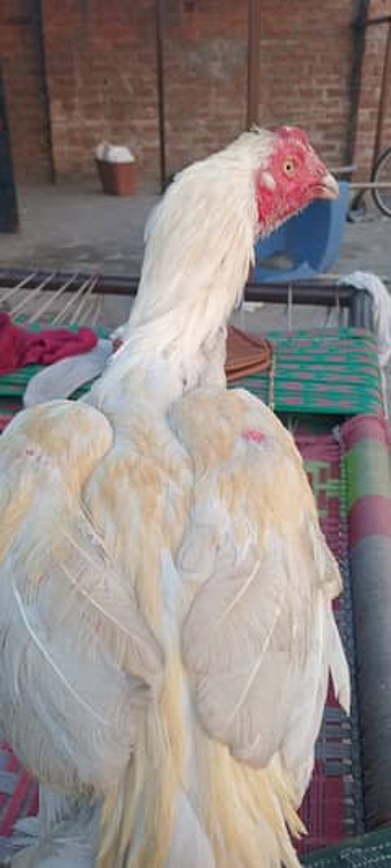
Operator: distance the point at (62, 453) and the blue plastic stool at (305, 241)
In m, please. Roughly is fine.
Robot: about 2.3 m
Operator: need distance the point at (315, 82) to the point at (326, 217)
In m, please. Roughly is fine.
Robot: about 1.6 m
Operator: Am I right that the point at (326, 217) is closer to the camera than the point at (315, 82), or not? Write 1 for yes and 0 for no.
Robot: 1
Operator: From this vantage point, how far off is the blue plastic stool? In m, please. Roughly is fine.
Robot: about 3.4 m
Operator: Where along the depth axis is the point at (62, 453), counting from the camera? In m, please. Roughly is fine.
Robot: about 1.2 m
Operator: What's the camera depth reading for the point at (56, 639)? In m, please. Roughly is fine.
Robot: about 1.1 m
